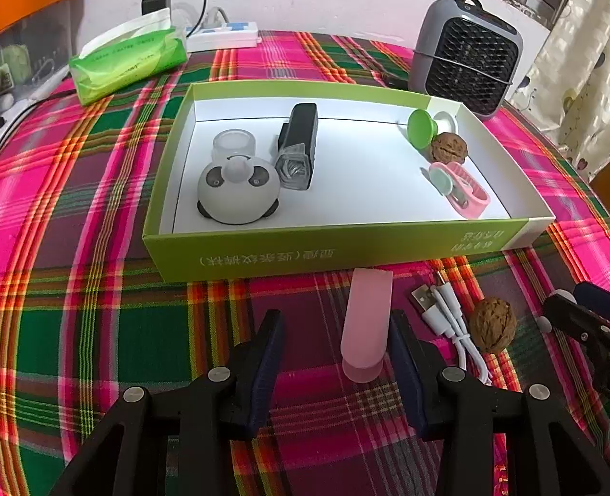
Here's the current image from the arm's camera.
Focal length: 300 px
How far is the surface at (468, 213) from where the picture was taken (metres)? 0.178 m
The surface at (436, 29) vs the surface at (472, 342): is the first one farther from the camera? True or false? true
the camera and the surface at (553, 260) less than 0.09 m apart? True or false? false
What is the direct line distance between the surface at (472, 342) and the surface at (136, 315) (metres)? 0.163 m
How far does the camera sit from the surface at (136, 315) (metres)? 0.122 m
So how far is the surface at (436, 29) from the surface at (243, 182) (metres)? 0.247 m
